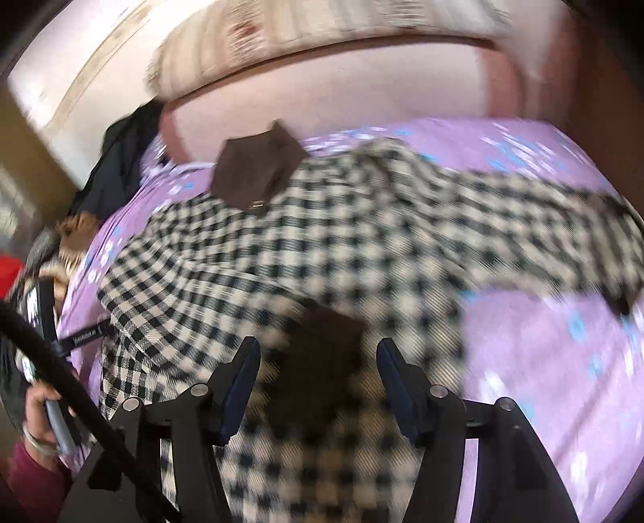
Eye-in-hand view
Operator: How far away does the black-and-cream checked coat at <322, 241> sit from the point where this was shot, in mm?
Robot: 242 mm
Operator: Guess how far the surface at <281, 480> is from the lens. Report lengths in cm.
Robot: 13.2 cm
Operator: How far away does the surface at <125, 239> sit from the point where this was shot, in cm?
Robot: 41.2 cm
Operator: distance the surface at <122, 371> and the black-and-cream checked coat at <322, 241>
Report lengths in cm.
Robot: 28.8 cm
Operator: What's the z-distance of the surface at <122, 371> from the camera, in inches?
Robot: 8.5 in
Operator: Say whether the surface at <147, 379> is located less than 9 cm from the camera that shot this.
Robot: no
